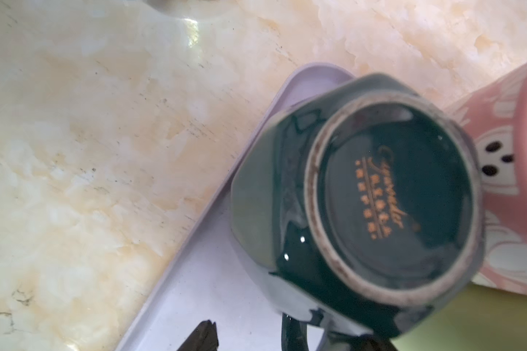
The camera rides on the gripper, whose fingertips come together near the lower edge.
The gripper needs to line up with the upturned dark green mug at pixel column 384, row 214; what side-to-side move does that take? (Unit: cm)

2.4 cm to the right

